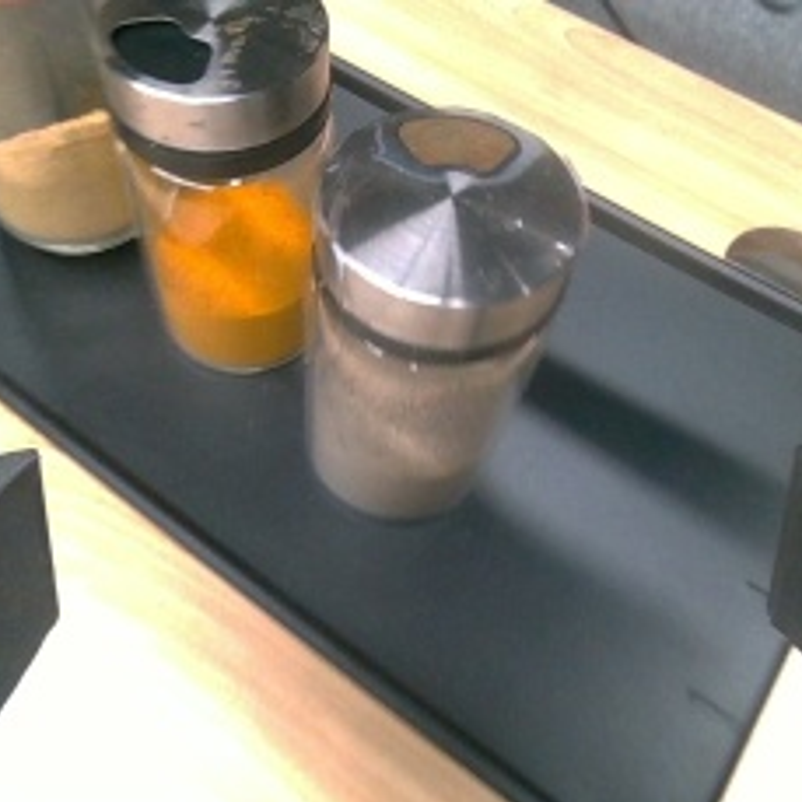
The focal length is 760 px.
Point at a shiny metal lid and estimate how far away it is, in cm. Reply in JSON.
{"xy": [450, 197], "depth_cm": 16.8}
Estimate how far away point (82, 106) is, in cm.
24.3
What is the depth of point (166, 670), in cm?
23.6
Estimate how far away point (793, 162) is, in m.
0.35
